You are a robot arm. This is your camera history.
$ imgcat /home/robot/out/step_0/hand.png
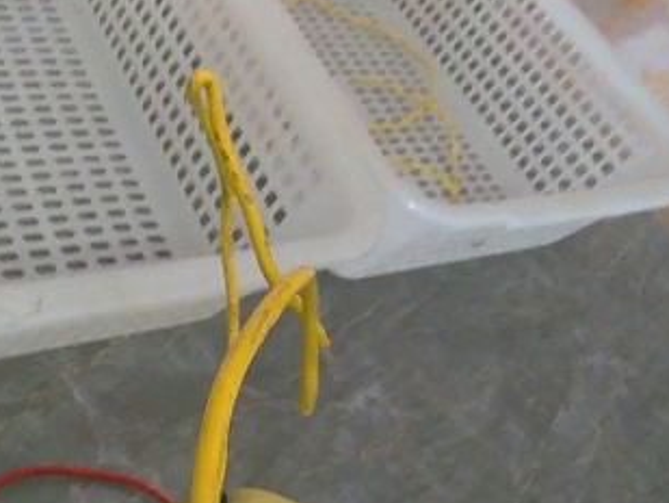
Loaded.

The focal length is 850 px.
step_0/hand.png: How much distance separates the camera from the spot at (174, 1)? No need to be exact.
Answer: Around 46 centimetres.
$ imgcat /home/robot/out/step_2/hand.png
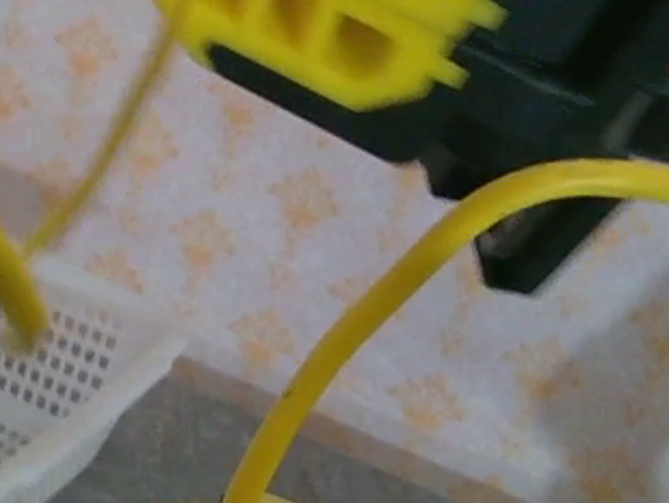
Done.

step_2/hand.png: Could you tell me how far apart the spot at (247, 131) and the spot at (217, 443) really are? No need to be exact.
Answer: I'd say 24 centimetres.
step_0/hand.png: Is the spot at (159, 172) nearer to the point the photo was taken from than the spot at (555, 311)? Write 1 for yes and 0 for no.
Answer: 1
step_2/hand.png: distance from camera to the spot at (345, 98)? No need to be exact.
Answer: The depth is 13 centimetres.
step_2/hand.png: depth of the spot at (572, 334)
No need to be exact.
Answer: Roughly 66 centimetres from the viewpoint.
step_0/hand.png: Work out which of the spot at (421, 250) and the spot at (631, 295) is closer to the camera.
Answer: The spot at (421, 250) is nearer the lens.
